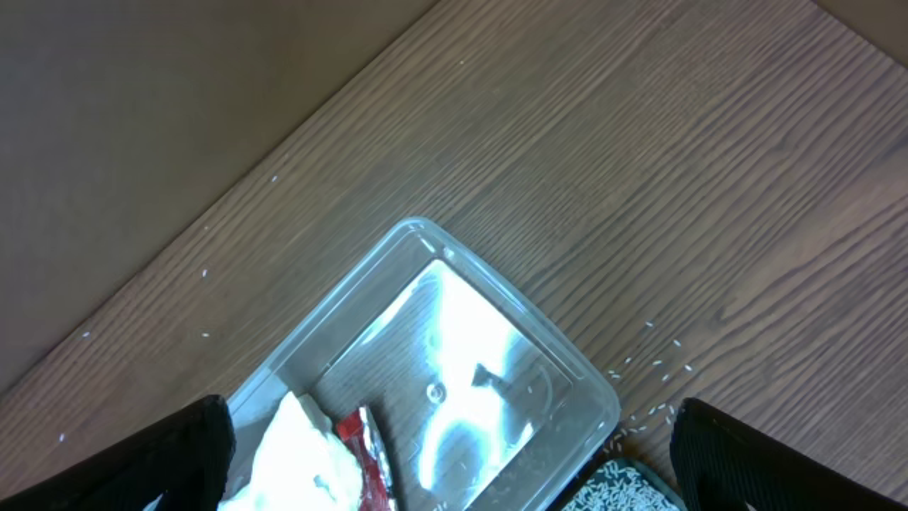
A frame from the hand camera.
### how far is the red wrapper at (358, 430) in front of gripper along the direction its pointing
Approx. 19.4 cm.

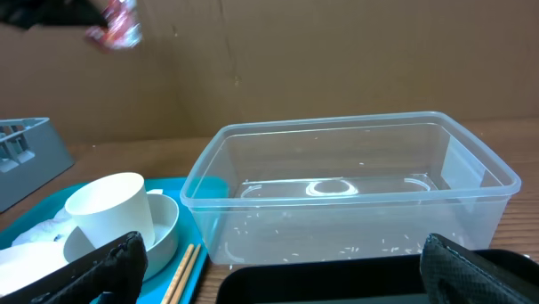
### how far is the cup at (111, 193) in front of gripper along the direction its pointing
Approx. 20.3 cm.

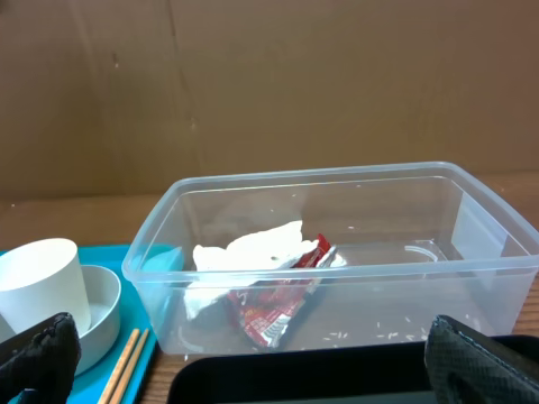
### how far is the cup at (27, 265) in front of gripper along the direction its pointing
Approx. 20.2 cm.

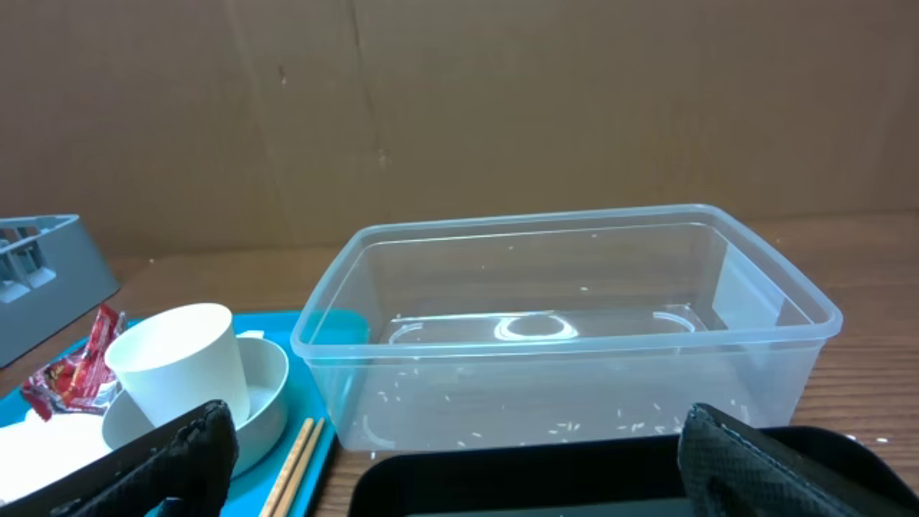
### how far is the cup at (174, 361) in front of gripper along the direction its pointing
Approx. 15.8 cm.

